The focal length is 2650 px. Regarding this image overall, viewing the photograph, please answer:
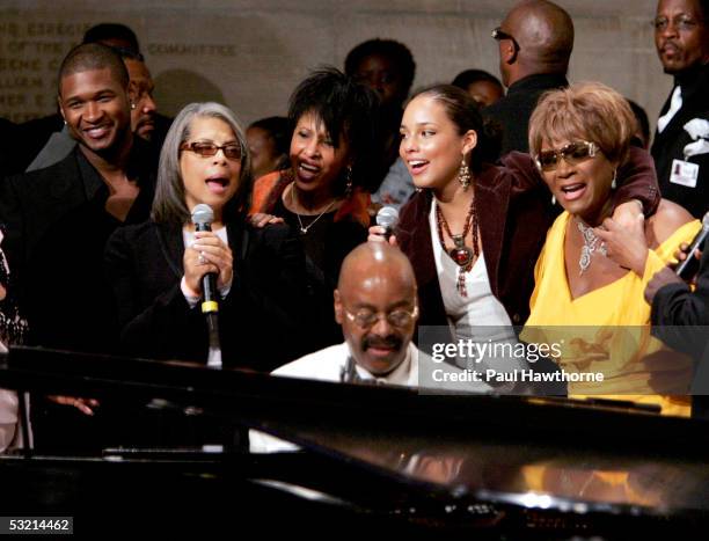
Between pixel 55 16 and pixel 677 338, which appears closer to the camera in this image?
pixel 677 338

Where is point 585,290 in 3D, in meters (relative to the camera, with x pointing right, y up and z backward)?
(0.66, -0.06, -7.52)

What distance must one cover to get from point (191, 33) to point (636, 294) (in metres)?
6.06

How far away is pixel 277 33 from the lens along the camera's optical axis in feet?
43.2

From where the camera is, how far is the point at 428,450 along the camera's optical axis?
591 cm

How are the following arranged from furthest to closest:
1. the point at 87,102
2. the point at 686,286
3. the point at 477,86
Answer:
the point at 477,86 > the point at 87,102 > the point at 686,286

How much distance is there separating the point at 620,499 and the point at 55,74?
7.86 metres

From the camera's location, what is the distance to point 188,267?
688cm

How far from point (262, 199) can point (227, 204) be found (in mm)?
1229

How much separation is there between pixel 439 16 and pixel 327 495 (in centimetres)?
775

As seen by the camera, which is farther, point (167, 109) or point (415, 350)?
point (167, 109)

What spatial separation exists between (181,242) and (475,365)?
0.93 m

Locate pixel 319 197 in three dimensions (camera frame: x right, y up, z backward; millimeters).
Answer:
(-119, 245, -8891)

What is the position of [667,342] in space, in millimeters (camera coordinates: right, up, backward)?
(819, -188, -6922)

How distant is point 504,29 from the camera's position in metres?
10.2

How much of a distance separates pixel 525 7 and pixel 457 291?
2.62 meters

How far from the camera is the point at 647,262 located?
7.12 meters

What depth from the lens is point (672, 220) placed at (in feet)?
24.1

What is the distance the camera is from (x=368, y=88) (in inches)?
359

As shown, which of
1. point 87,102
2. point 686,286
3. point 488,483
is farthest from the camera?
point 87,102

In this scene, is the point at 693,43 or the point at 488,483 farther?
the point at 693,43

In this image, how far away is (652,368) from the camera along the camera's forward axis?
725cm

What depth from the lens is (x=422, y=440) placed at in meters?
5.96
